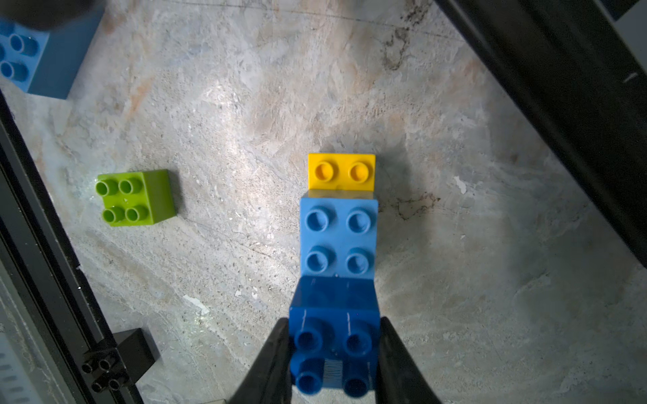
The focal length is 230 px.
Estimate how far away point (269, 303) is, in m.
0.176
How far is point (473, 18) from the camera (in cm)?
12.1
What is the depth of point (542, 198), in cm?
14.1
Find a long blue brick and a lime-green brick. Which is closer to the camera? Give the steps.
Long blue brick: pixel (338, 225), depth: about 9.8 cm
Lime-green brick: pixel (135, 194), depth: about 14.3 cm
Compare the depths: 9.8 < 14.3
Closer: long blue brick
